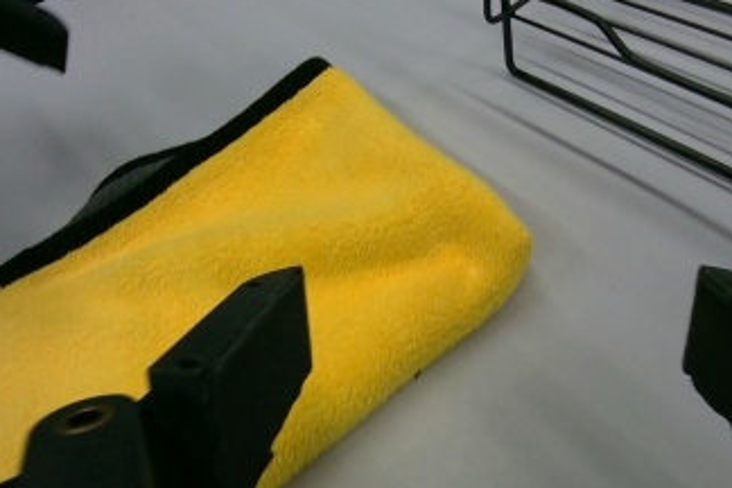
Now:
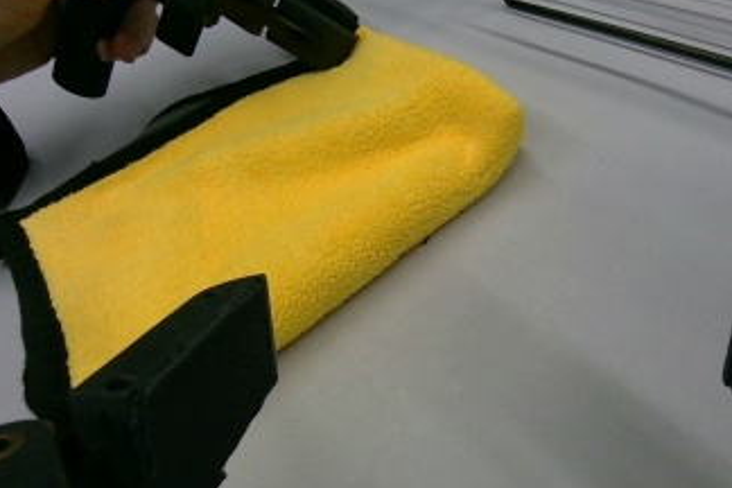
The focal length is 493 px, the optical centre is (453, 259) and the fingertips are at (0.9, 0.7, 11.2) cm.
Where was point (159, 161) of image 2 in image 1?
[104, 251]
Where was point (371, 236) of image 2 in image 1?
[358, 382]
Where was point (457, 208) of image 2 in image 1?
[454, 342]
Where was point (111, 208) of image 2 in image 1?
[48, 310]
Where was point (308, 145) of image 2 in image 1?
[285, 257]
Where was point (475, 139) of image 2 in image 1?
[478, 263]
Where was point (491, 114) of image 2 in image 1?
[497, 242]
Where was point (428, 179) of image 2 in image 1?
[423, 313]
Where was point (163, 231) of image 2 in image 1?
[113, 346]
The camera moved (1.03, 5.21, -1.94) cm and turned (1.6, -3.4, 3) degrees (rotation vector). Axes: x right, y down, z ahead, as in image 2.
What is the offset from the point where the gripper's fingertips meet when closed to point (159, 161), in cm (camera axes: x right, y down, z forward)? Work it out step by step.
Match in image 1: (104, 251)
Lens distortion: small
With the camera's turn undone = (104, 251) rotated by (-1.6, 3.4, -3) degrees = (146, 282)
Parallax in y = 282 - 161 = 121 px
Pixels from centre = 282 - 259 = 23 px
Depth = (focal length × move down - pixels from centre × move ahead) / parallax = (493 × 5.21 - 23 × (-1.94)) / 121 = (2568.53 - (-44.62)) / 121 = 2613.15 / 121 = 21.6 cm
Right of the camera = (x - centre x) × depth / focal length = (159 - 453) × 21.6 / 493 = -12.9 cm
Down from the camera = (y - centre y) × depth / focal length = (161 - 259) × 21.6 / 493 = -4.3 cm
Offset = (right, down, depth) - fingertips = (-12.9, -4.3, 21.6) - (0.9, 0.7, 11.2) = (-13.8, -5.0, 10.4) cm
Would the fingertips close on that exact spot? no
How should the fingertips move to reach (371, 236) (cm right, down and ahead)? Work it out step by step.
Match in image 1: (358, 382)
Lens distortion: small
With the camera's turn undone = (358, 382) rotated by (-1.6, 3.4, -3) degrees = (394, 400)
Parallax in y = 400 - 236 = 164 px
Pixels from centre = 400 - 259 = 141 px
Depth = (focal length × move down - pixels from centre × move ahead) / parallax = (493 × 5.21 - 141 × (-1.94)) / 164 = (2568.53 - (-273.54)) / 164 = 2842.07 / 164 = 17.3 cm
Right of the camera = (x - centre x) × depth / focal length = (371 - 453) × 17.3 / 493 = -2.9 cm
Down from the camera = (y - centre y) × depth / focal length = (236 - 259) × 17.3 / 493 = -0.8 cm
Offset = (right, down, depth) - fingertips = (-2.9, -0.8, 17.3) - (0.9, 0.7, 11.2) = (-3.8, -1.5, 6.1) cm
Would the fingertips close on that exact spot? no
